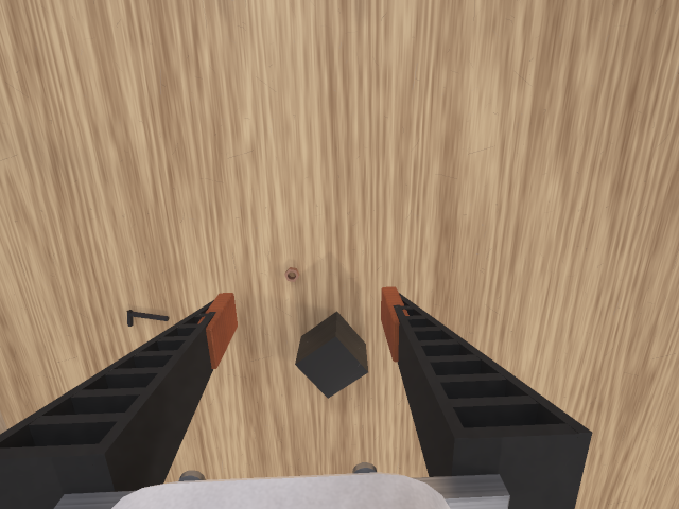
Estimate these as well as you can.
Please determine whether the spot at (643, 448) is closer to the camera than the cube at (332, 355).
No
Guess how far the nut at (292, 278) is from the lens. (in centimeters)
27.7 cm
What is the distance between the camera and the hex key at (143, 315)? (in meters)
0.288 m
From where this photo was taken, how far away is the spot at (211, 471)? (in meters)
0.346 m
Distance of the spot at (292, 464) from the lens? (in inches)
13.5 in
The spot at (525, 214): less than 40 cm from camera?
Yes
